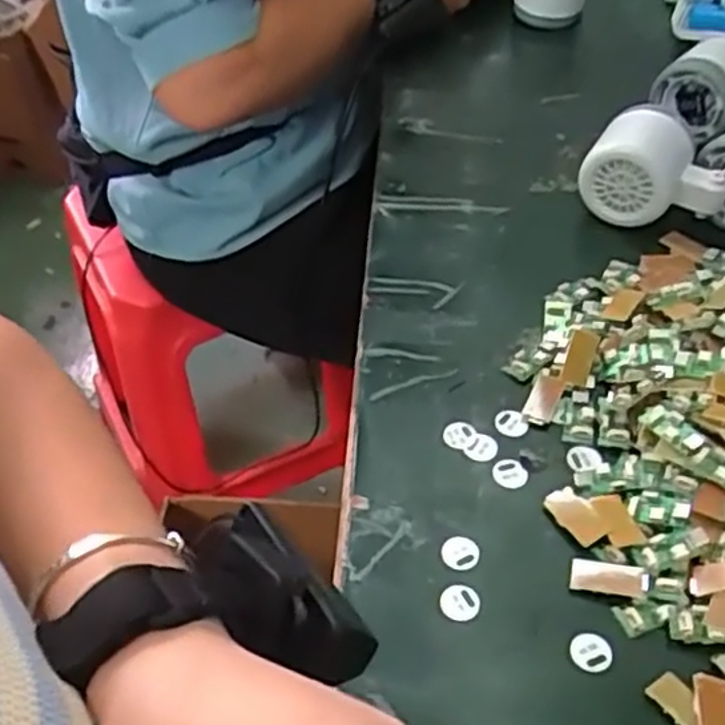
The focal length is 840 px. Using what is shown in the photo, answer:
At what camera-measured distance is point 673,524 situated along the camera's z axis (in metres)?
0.376

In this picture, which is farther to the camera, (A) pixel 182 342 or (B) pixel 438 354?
(A) pixel 182 342

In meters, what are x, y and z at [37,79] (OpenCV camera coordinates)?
(-0.638, -0.555, 1.679)

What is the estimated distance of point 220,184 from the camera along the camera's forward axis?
0.788 meters

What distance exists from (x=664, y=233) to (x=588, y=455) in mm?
194

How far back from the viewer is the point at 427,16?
2.398 ft

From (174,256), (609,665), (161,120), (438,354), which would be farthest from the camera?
(174,256)

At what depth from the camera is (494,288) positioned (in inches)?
19.83

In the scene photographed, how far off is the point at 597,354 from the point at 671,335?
3.9cm

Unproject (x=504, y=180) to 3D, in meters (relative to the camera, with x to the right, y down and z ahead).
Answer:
(0.098, -0.124, 0.584)

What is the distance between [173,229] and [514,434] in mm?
475

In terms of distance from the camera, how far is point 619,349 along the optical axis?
1.489ft

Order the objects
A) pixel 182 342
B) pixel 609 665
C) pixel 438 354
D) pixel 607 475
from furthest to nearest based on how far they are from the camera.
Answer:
pixel 182 342 > pixel 438 354 > pixel 607 475 > pixel 609 665

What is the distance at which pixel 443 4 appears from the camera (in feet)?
2.378

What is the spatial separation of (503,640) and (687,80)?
0.431 metres

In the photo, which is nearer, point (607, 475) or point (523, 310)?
point (607, 475)

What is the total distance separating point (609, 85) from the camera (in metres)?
0.680

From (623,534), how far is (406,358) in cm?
15.1

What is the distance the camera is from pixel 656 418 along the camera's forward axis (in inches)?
16.16

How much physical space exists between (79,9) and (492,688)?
2.067 feet

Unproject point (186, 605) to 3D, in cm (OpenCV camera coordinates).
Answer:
(-5.4, 7.5, 25.1)

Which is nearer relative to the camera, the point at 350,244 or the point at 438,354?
the point at 438,354

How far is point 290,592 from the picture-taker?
0.280 metres
